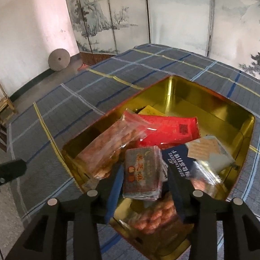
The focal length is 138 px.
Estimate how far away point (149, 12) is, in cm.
79.6
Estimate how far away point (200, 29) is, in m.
0.71
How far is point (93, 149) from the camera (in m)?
0.14
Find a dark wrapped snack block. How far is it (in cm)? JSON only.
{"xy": [141, 172], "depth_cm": 10.4}
